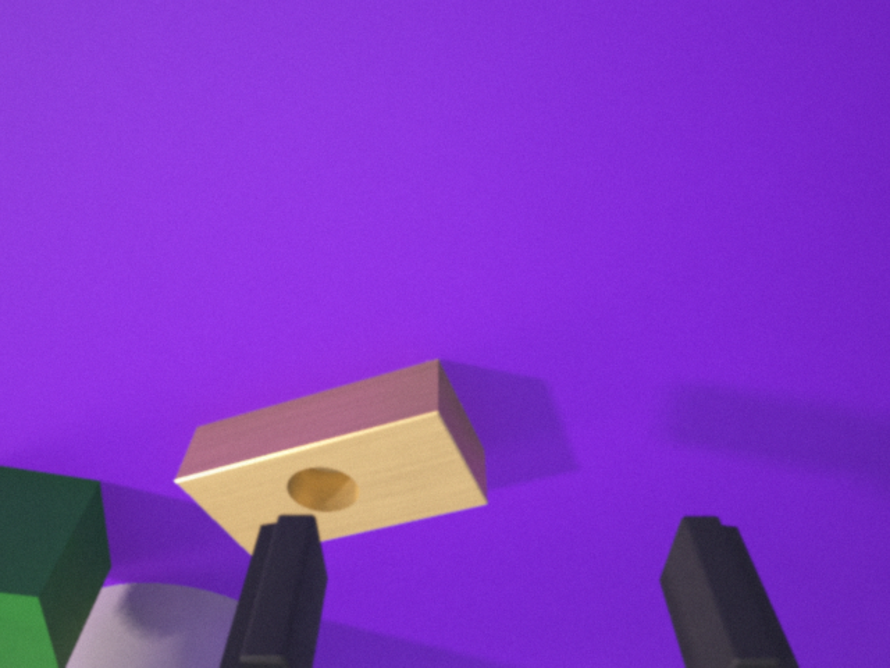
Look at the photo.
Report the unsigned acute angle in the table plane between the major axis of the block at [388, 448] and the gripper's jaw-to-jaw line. Roughly 20°
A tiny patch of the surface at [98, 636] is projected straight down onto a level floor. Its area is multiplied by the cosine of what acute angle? Roughly 88°
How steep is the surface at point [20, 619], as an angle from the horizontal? Roughly 0°
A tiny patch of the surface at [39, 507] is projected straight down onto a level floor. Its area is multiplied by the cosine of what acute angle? Roughly 90°
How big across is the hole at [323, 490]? Roughly 22 mm
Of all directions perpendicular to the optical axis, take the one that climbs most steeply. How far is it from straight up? Roughly 51°
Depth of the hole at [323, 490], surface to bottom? Roughly 15 mm
